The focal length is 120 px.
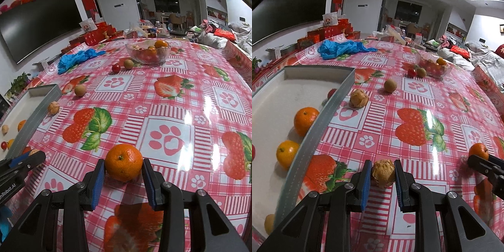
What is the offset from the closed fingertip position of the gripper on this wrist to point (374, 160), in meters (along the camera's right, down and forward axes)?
(-0.009, -0.001, 0.010)

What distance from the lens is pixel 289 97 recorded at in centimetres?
18.7

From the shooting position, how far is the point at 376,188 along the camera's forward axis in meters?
0.117

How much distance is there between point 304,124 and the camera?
121 mm

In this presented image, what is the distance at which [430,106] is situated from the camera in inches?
8.57

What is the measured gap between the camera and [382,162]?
10.8 cm

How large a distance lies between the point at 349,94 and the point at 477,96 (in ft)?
1.416

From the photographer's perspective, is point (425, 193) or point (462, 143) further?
point (462, 143)

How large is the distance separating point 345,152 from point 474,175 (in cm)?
19.9

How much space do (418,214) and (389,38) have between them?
2.891ft

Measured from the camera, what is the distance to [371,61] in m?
0.323

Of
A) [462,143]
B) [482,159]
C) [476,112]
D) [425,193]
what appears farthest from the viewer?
[476,112]

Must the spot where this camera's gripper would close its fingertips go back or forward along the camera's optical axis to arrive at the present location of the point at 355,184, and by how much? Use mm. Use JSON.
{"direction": "back", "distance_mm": 47}

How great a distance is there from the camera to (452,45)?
1.730 m

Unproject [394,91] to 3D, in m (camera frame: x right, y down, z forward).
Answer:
(0.033, -0.069, 0.232)

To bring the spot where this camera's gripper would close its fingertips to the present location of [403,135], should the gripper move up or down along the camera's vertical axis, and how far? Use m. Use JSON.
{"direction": "up", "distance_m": 0.029}

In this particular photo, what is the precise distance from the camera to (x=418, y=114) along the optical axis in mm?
199

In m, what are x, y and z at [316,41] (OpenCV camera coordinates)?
(-0.886, -1.219, 1.234)

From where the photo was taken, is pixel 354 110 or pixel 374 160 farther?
pixel 354 110

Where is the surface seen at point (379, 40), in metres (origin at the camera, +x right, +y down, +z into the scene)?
(0.000, -0.625, 0.713)

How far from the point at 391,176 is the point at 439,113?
0.166 meters

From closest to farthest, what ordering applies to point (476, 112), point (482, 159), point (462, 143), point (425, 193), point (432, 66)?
point (425, 193)
point (482, 159)
point (462, 143)
point (476, 112)
point (432, 66)

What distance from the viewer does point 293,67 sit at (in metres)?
0.216

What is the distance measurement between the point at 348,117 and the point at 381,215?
0.140m

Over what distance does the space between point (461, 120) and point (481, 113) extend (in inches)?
5.24

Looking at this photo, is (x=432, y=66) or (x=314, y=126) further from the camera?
(x=432, y=66)

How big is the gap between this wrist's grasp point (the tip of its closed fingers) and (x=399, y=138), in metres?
0.049
